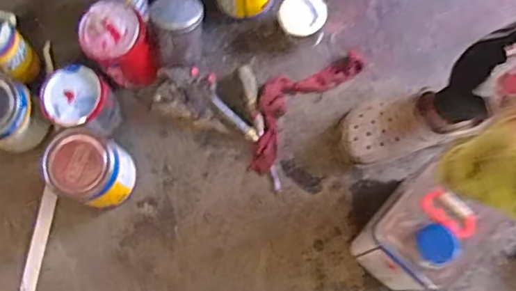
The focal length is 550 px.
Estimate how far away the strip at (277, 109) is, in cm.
93.2
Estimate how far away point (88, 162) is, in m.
0.81
